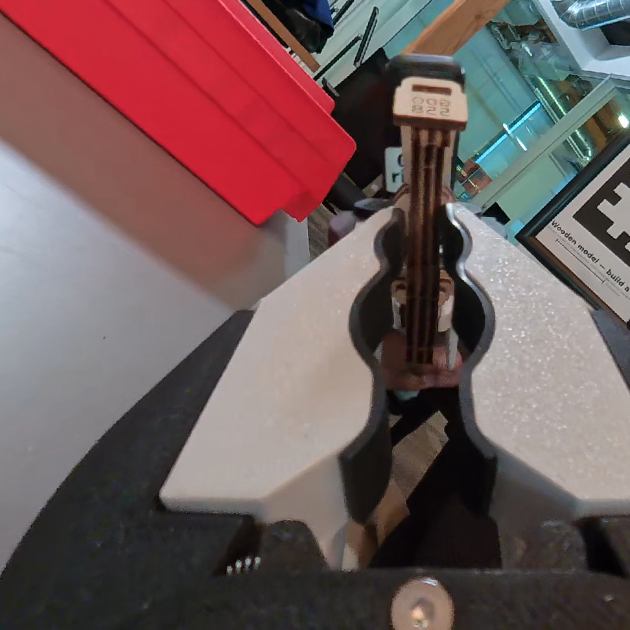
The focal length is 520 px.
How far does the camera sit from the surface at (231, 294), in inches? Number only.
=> 12.5
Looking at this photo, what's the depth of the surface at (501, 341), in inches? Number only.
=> 3.3
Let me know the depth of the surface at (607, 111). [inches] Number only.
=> 151.4
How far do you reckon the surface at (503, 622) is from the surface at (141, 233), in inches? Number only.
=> 10.7
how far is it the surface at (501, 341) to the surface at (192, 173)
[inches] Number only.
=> 14.1
